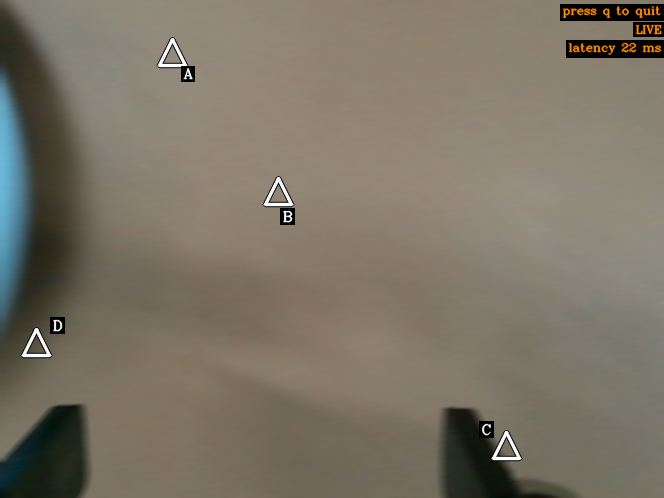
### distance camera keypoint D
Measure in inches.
8.6

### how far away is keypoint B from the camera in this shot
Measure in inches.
8.5

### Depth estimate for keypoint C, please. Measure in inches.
9.3

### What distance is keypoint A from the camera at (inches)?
8.2

